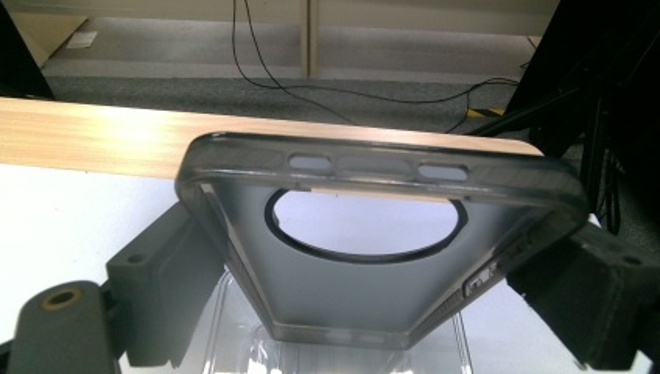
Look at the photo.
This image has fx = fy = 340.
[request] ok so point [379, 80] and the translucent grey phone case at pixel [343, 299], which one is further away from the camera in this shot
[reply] point [379, 80]
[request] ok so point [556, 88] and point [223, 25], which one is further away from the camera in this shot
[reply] point [223, 25]
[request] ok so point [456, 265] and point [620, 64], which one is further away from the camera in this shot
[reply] point [620, 64]
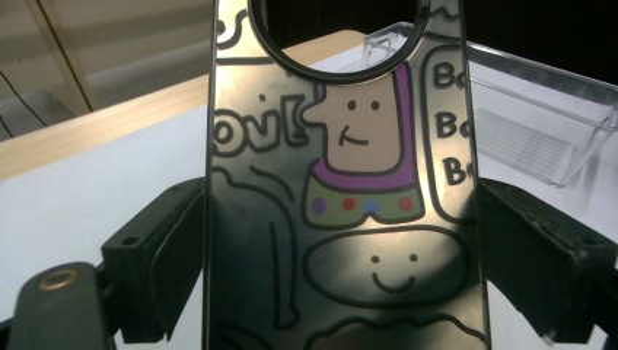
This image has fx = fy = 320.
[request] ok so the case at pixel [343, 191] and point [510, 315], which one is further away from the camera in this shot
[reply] point [510, 315]
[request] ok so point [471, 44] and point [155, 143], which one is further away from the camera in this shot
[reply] point [471, 44]
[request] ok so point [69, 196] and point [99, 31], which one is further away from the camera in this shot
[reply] point [99, 31]
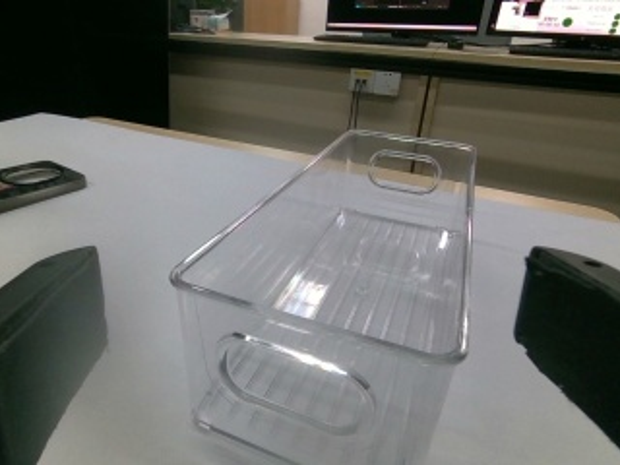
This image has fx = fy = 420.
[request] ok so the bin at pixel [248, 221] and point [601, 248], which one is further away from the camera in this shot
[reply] point [601, 248]
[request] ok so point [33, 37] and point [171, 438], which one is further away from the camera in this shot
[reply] point [33, 37]
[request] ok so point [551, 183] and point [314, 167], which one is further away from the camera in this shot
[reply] point [551, 183]
